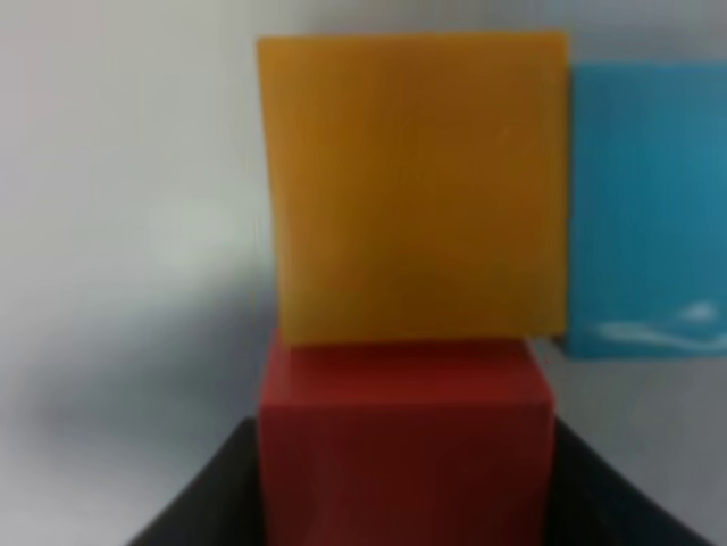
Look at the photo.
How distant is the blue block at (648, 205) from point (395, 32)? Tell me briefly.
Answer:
Straight-line distance, point (395, 32) to the blue block at (648, 205): 53mm.
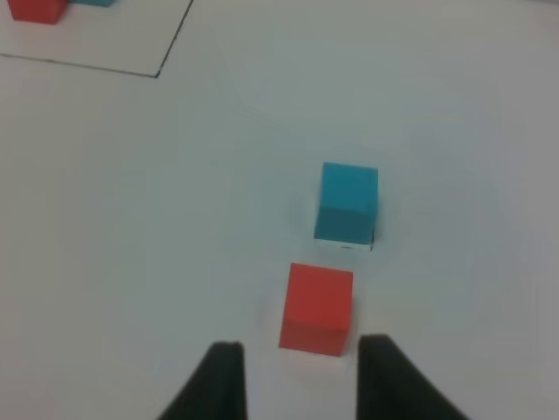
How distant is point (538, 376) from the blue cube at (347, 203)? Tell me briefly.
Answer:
Straight-line distance, the blue cube at (347, 203) to point (538, 376): 157mm.
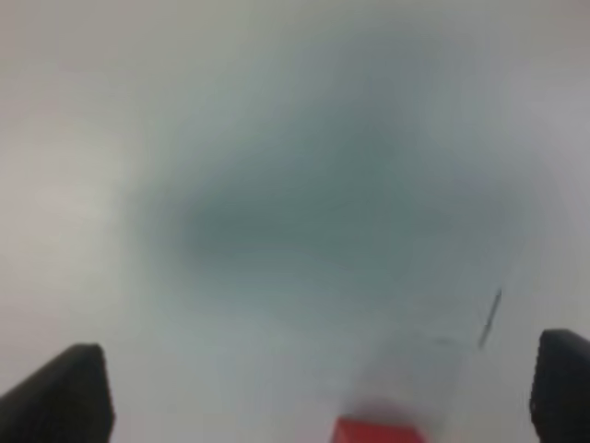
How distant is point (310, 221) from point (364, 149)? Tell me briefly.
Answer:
Straight-line distance, point (364, 149) to point (310, 221): 36mm.
